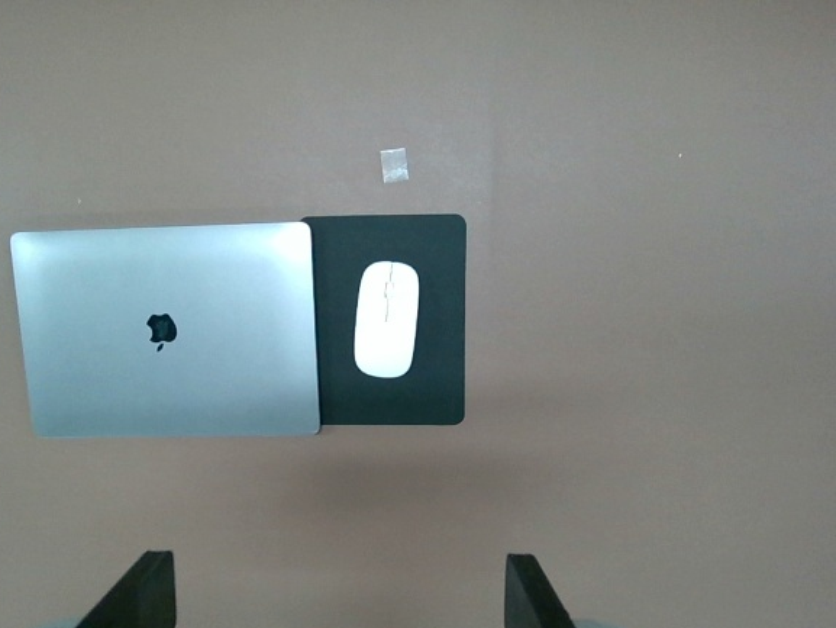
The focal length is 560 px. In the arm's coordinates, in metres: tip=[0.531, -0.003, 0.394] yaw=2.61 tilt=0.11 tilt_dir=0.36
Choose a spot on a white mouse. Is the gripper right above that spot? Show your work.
White mouse: pixel (387, 303)
Where the gripper would land: (395, 347)
Error right in the image ~ -0.006 m
Error up in the image ~ 0.043 m
Image right, in the arm's axes = (cos(yaw), sin(yaw)) = (cos(2.61), sin(2.61)) = (-0.862, 0.507)
Image up, in the arm's axes = (-sin(yaw), cos(yaw)) = (-0.507, -0.862)
Move = error right * image right + error up * image up = -0.006 * (-0.862, 0.507) + 0.043 * (-0.507, -0.862) = (-0.017, -0.040) m
Target = tip + move = (0.531, -0.003) + (-0.017, -0.040) = (0.514, -0.043) m
Distance to move = sqrt((-0.017)**2 + (-0.040)**2) = 0.043 m
Lined up (within 0.02 m)? 0.043 >= 0.02, so no
